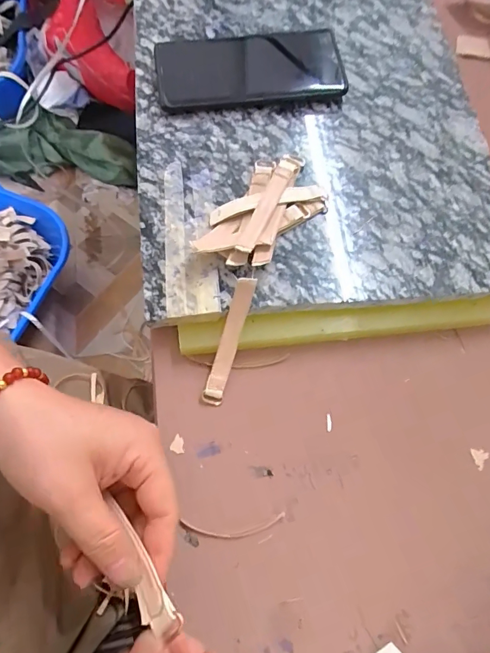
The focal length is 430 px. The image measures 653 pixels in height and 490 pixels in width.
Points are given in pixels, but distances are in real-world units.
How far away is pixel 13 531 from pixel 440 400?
31.3 cm

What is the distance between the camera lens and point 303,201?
33.6 centimetres

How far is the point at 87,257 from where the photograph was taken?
1.122 m

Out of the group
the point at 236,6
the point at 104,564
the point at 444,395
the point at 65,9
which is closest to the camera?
the point at 104,564

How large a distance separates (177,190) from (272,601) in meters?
0.302

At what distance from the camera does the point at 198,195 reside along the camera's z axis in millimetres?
341

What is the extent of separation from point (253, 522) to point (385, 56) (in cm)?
41.4

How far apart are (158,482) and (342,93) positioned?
34.3 cm

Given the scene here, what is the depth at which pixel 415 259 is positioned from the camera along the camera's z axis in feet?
1.091

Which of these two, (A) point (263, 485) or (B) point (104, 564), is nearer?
(B) point (104, 564)

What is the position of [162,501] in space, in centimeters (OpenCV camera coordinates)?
(-4.4, 9.4, 23.1)

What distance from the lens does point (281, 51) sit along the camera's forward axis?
0.385 m

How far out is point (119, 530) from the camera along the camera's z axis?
0.218 m

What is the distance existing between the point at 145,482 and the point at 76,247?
1013 millimetres

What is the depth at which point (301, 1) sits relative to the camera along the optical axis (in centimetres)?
41.5

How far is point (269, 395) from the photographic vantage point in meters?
0.325

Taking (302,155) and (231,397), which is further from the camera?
(302,155)

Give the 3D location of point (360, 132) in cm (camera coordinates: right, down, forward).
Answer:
(9.9, -16.7, 37.0)

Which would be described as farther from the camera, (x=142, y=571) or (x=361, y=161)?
(x=361, y=161)

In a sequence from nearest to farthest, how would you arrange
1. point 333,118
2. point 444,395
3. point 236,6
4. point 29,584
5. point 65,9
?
point 29,584
point 444,395
point 333,118
point 236,6
point 65,9

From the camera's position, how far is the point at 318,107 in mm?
371

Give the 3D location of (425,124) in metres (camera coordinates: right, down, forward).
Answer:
(0.156, -0.175, 0.373)
